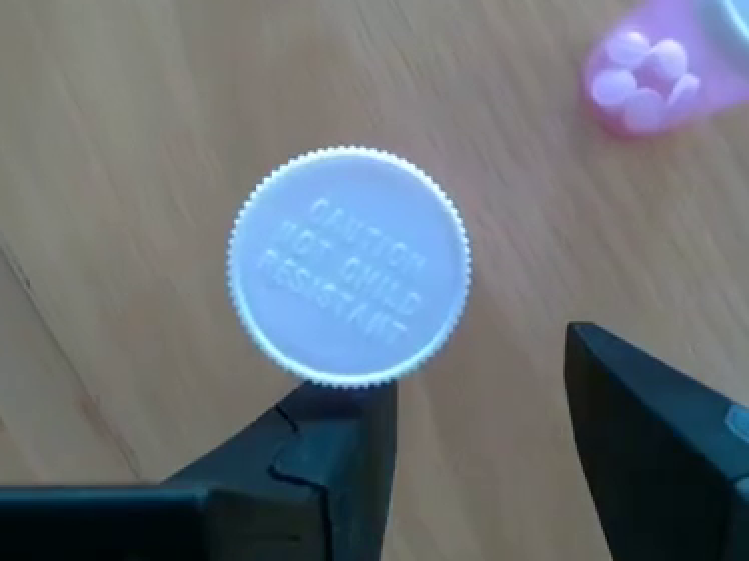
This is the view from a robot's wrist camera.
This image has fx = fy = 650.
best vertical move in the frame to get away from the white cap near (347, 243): down
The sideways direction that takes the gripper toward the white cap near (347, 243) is left.
